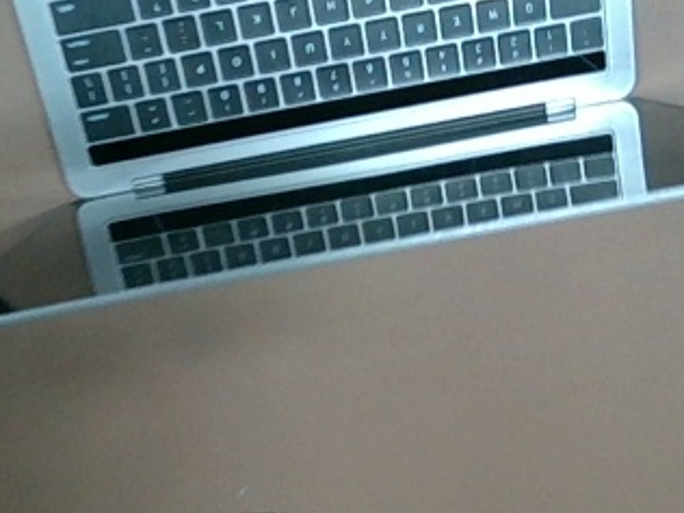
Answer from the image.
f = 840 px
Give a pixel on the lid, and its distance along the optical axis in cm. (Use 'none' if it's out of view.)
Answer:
(x=366, y=217), 38.0 centimeters
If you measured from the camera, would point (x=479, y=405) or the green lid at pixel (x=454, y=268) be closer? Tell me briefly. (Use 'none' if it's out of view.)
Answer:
none
